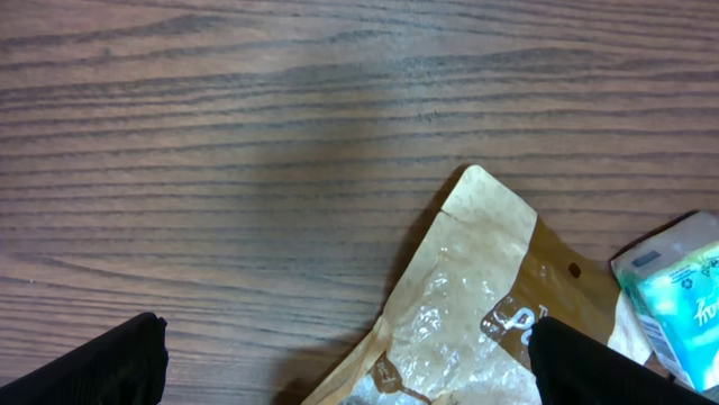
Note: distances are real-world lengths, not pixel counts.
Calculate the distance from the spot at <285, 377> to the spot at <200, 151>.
5 inches.
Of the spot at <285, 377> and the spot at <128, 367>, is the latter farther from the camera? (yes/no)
No.
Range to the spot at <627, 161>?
7 inches.
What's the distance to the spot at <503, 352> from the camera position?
6 inches.
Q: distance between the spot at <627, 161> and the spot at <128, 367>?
8 inches.
